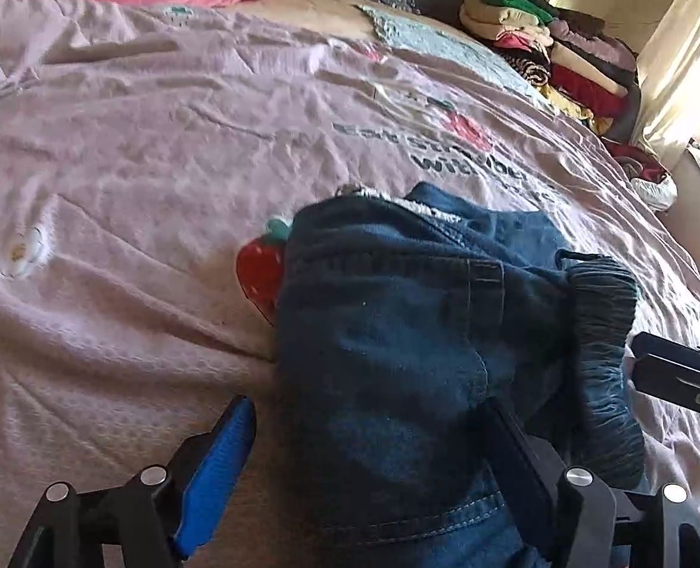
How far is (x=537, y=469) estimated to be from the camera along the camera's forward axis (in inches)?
2.73

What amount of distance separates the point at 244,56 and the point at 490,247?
0.306 meters

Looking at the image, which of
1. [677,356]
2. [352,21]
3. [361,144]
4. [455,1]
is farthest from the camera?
[455,1]

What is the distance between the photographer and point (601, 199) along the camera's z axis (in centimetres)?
36.6

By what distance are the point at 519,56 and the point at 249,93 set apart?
159.7cm

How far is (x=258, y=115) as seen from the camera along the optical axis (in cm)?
25.1

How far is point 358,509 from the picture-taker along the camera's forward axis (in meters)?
0.085

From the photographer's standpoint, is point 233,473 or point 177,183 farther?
point 177,183

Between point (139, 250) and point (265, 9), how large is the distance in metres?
0.817

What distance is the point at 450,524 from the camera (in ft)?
0.272

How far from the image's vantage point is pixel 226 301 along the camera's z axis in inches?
5.88

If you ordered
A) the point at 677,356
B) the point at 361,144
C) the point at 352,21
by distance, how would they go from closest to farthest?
the point at 677,356, the point at 361,144, the point at 352,21

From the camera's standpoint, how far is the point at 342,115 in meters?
0.286

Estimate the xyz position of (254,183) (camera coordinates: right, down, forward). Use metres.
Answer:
(-0.056, -0.059, 0.204)

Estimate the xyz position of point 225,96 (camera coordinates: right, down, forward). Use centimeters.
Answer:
(-10.0, -15.1, 25.4)

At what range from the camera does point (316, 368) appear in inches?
4.29

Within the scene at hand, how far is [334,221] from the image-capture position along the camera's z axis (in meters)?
0.147

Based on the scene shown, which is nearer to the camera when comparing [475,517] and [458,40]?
[475,517]

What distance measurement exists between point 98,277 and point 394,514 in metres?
0.149

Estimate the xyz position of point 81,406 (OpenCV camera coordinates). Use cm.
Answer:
(-9.6, 4.1, 9.9)

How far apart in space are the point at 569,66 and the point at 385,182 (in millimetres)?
1780

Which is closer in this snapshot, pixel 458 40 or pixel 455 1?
pixel 458 40

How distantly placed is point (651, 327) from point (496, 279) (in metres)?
0.242
